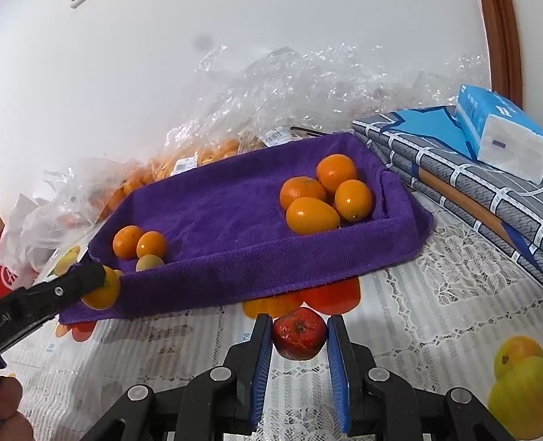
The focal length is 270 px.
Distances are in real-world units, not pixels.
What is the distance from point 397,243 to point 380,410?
0.410 feet

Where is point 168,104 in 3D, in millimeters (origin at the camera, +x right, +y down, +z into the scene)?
(-203, -228, 472)

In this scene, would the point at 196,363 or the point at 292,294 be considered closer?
the point at 196,363

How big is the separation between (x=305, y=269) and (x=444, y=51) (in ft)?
1.74

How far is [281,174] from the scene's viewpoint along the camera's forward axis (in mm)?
337

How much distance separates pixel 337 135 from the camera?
1.060ft

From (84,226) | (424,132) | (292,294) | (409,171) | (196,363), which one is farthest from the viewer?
(84,226)

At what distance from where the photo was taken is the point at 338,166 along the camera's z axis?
243mm

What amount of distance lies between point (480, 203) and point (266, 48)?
0.43 metres

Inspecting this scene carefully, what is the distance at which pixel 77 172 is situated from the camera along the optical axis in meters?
0.34

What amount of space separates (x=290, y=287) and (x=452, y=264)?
0.386 feet

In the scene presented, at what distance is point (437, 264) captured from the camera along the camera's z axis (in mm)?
164

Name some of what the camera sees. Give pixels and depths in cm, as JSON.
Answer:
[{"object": "small red fruit", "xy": [299, 332], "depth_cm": 10.3}, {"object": "blue tissue pack", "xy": [503, 133], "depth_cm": 18.2}, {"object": "tray", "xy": [250, 279], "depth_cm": 18.0}]

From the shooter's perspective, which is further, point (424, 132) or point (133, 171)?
point (133, 171)

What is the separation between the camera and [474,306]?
0.415 ft

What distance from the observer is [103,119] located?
48.2 cm

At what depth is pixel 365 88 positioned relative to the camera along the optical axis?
1.311 feet

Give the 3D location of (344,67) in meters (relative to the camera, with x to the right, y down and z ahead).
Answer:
(0.117, -0.266, 0.404)
